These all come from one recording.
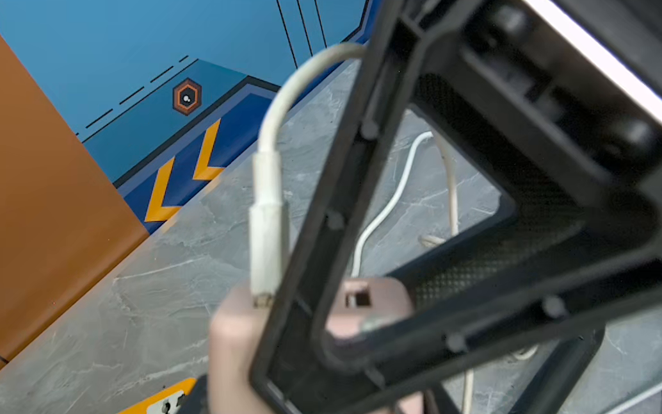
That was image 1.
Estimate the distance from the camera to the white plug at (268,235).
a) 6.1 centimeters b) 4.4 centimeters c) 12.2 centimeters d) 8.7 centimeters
d)
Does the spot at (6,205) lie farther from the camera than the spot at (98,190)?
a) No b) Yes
a)
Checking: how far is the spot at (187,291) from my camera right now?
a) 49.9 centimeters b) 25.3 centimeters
a)
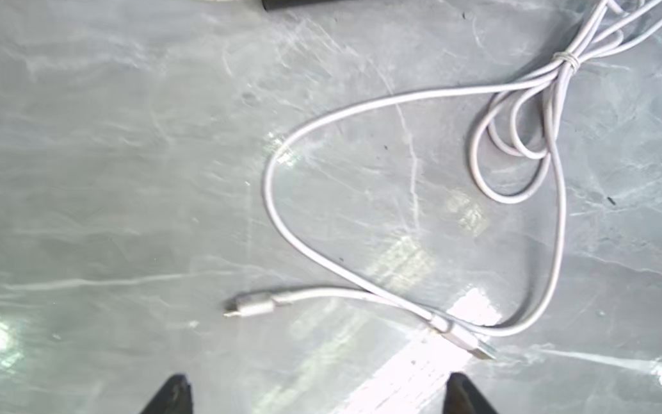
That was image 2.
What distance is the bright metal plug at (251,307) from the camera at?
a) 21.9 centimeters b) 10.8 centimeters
a)
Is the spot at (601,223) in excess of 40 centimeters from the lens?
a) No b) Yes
a)
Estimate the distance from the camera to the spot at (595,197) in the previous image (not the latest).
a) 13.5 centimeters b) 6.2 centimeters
b)
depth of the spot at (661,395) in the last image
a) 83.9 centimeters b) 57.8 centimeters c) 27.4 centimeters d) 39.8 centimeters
c)
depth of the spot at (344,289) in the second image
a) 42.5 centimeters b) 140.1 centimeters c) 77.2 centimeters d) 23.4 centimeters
d)
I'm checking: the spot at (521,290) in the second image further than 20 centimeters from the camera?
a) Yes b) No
a)
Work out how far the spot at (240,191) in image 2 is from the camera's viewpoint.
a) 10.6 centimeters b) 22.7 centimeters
b)
